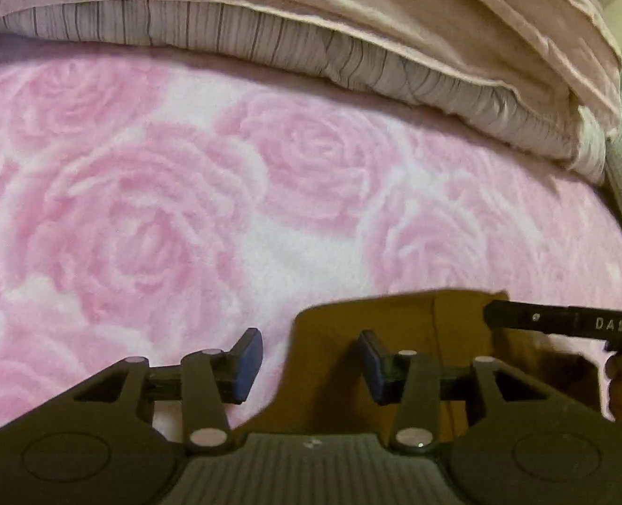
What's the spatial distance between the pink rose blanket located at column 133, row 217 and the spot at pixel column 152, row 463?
110 mm

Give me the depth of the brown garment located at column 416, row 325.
168 mm

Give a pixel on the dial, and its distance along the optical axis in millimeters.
not found

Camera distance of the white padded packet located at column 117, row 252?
not in this picture

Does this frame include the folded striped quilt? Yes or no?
yes

